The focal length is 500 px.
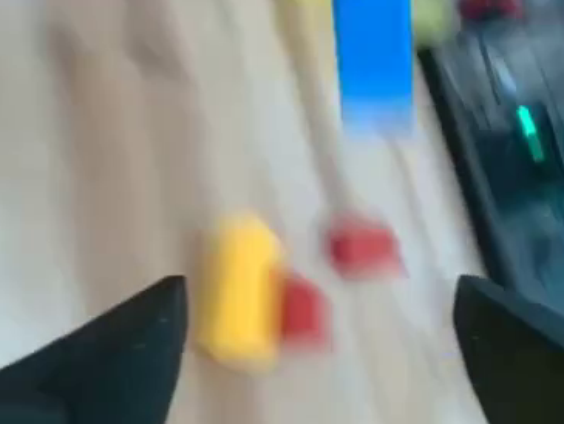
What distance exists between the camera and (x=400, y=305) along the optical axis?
37.1 cm

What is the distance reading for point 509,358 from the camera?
0.086 m

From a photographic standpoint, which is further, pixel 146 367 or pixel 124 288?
pixel 124 288

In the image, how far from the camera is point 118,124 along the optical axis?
0.236 meters

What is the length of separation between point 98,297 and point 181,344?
0.383 ft

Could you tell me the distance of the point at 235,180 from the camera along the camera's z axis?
0.283m

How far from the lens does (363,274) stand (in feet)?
1.140

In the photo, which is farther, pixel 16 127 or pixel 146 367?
pixel 16 127

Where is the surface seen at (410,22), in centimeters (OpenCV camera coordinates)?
(4.0, -5.9, 15.8)

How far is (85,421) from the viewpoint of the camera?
0.064m

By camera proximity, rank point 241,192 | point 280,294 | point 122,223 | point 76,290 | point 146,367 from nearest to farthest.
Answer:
point 146,367
point 76,290
point 122,223
point 280,294
point 241,192

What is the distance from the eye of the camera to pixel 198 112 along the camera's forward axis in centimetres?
27.7

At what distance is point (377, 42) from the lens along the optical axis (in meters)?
0.159

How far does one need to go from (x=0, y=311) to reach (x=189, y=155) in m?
0.119

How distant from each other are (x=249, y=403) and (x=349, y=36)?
0.577ft

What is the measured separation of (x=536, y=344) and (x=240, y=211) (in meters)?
0.211

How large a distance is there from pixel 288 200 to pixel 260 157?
0.103ft

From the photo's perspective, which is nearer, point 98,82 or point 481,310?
point 481,310

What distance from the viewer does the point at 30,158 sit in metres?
0.201

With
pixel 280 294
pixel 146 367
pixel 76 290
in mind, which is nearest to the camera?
pixel 146 367

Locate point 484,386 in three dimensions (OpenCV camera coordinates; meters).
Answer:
(0.038, 0.032, 0.094)

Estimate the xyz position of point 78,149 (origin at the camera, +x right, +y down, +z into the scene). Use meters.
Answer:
(-0.088, -0.027, 0.218)

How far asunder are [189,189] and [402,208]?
0.704ft
